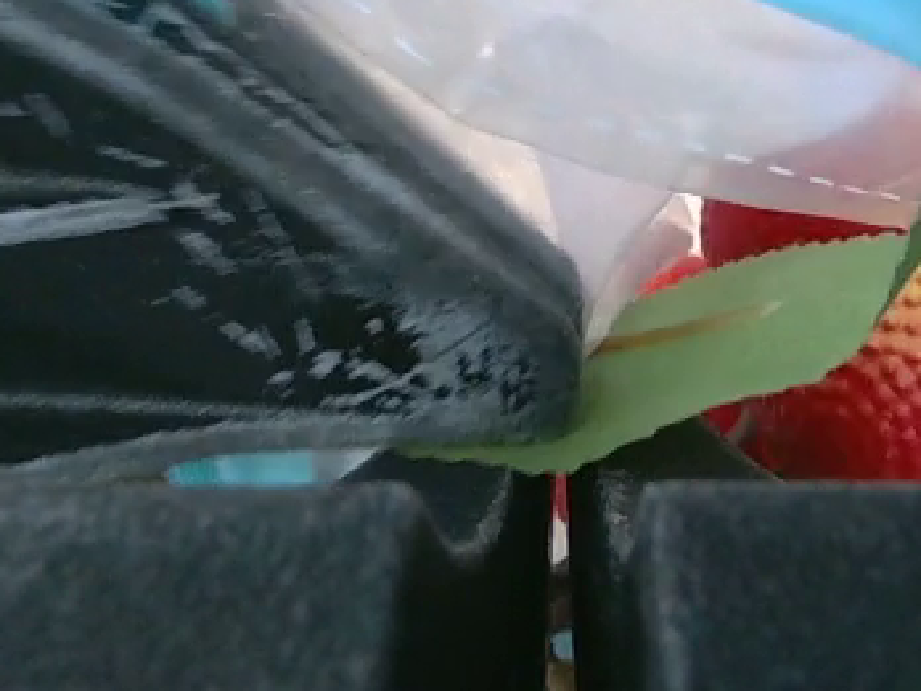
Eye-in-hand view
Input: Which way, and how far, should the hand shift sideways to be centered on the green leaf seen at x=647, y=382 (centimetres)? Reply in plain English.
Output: I need to move sideways to line up with the green leaf seen at x=647, y=382, and the move is 0.9 cm right.
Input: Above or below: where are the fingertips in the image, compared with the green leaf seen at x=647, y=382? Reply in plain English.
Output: The fingertips appear above the green leaf seen at x=647, y=382 in the image.
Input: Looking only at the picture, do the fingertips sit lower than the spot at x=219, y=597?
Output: No.
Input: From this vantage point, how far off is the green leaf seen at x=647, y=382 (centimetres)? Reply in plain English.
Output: From the viewpoint of this photo, the green leaf seen at x=647, y=382 is 10.1 cm away.
